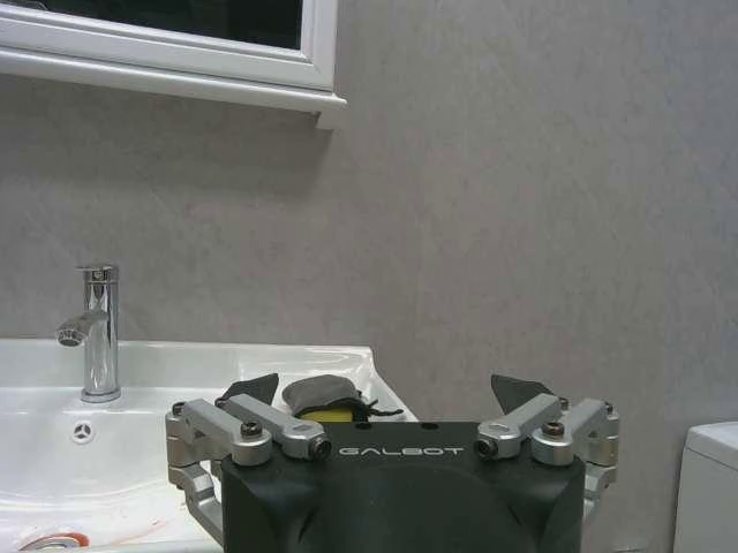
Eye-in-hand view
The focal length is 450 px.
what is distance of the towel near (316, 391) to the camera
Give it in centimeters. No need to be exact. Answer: 57
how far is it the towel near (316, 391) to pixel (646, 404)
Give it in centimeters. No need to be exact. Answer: 74
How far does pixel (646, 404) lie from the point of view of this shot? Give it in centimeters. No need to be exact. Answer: 91
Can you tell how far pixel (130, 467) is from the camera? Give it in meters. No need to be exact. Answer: 0.58
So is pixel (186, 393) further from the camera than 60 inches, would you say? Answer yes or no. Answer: no
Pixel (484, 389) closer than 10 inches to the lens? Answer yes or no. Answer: no
